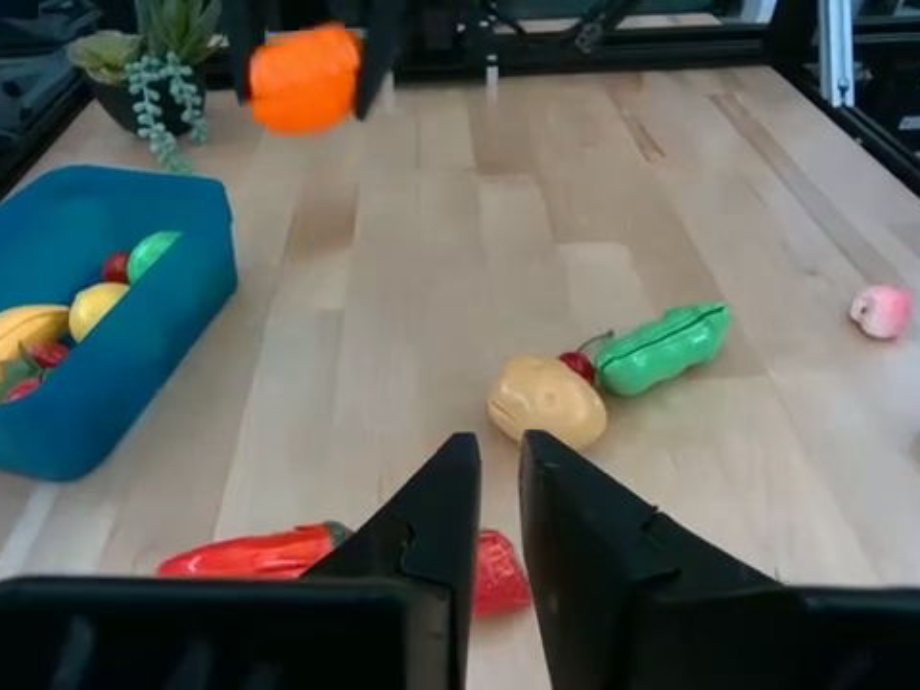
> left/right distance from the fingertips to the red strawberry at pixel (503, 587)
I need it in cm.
1.2 centimeters to the right
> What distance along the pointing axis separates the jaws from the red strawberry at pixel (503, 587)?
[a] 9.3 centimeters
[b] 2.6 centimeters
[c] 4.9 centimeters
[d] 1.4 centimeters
[a]
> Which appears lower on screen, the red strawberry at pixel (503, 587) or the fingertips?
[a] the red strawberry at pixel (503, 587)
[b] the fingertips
[a]
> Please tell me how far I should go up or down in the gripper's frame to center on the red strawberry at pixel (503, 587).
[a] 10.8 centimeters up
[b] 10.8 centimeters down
[b]
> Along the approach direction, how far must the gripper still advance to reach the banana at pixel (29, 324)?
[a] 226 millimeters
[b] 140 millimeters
[a]
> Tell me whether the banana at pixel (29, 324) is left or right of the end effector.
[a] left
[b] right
[a]
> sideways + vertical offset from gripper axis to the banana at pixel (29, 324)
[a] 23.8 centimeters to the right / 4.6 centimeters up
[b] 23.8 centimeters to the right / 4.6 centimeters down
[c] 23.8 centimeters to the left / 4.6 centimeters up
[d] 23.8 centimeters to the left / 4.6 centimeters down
[d]
